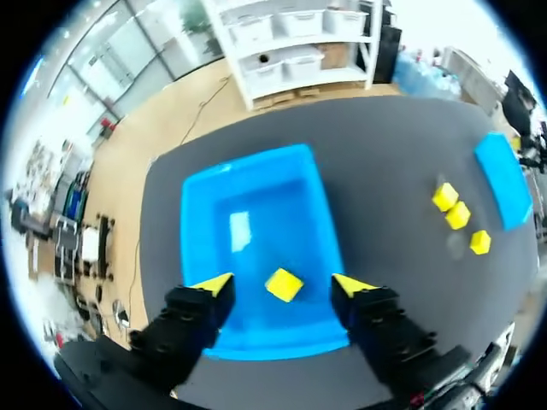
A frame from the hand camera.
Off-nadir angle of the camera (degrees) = 23
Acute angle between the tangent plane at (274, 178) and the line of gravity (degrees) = 4
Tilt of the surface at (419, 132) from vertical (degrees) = 90
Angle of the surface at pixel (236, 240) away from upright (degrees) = 90
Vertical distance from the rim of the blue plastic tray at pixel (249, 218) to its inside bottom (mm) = 69
